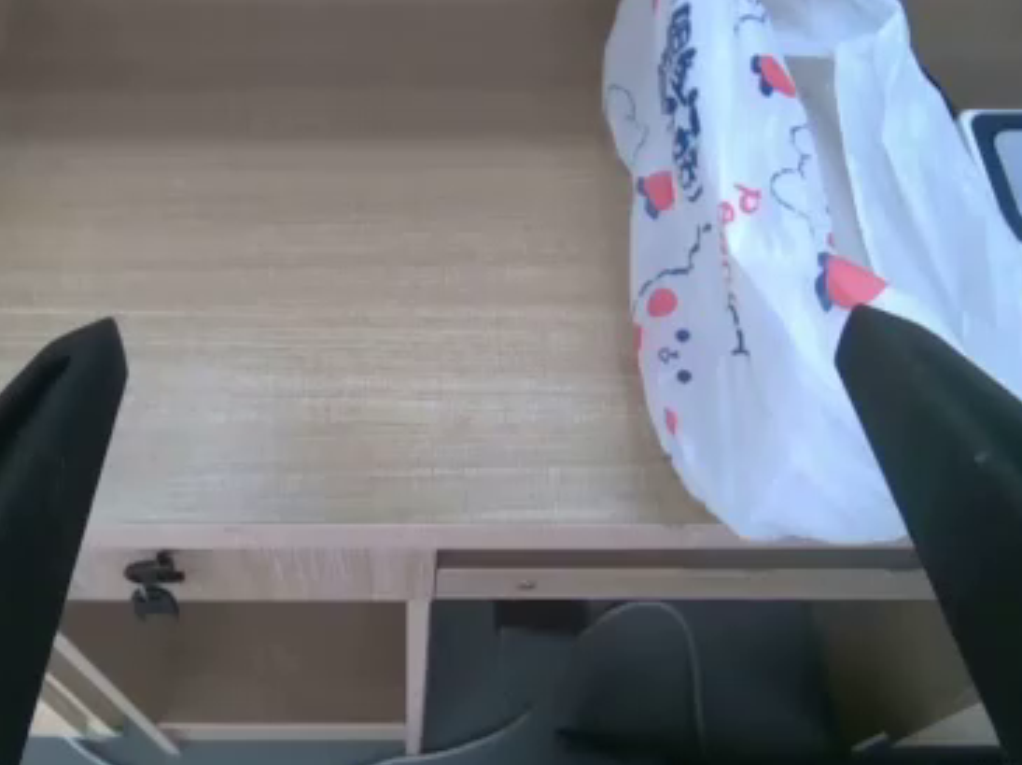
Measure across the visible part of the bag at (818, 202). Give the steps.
Physical span ≈ 15.7 cm
Edges: (631, 294), (958, 135)
Apparent span = sqrt((958 - 631)^2 + (294 - 135)^2) = 364 px
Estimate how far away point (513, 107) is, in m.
0.540
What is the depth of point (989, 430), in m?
0.099
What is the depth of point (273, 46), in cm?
56.9
